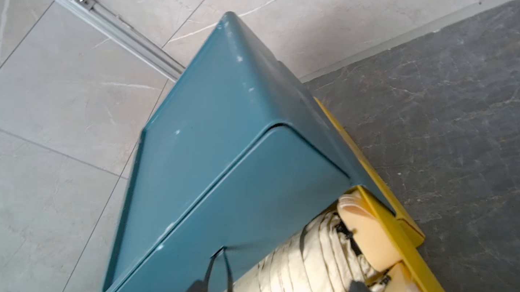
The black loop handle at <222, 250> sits 76 millimetres from the gripper's fingertips.
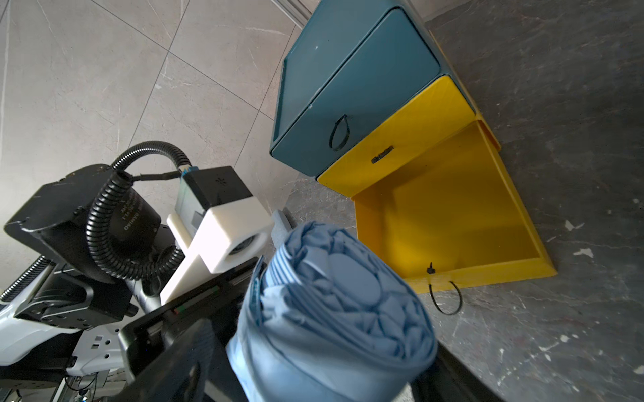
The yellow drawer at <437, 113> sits 235 millimetres from the gripper's fingertips.
